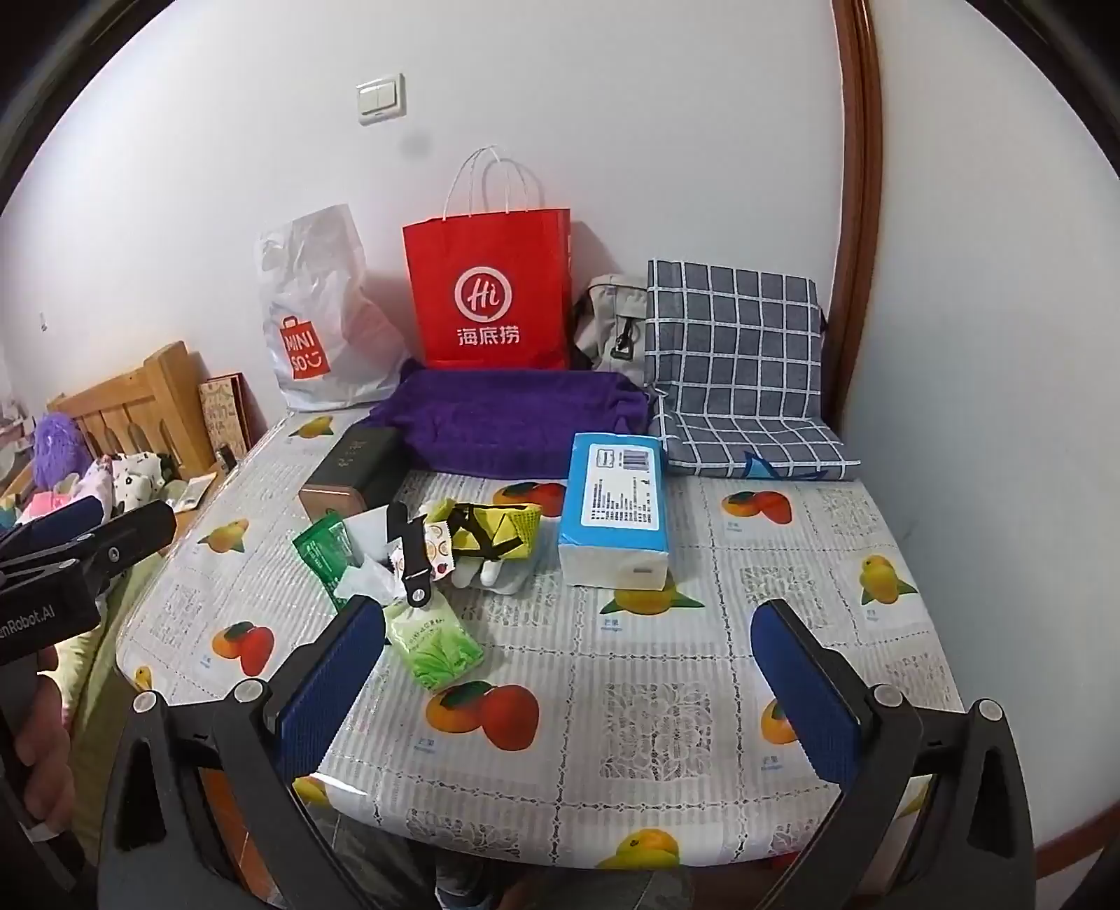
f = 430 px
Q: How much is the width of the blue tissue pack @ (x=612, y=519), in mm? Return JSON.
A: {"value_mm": 87}
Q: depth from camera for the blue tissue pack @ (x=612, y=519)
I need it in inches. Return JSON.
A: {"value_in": 13.9}
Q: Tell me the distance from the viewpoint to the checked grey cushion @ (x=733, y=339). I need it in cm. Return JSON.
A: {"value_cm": 53.6}
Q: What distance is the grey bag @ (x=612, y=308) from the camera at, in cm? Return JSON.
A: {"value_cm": 59.0}
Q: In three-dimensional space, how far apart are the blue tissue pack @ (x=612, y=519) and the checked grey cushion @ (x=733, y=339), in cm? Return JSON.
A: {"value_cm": 34.3}
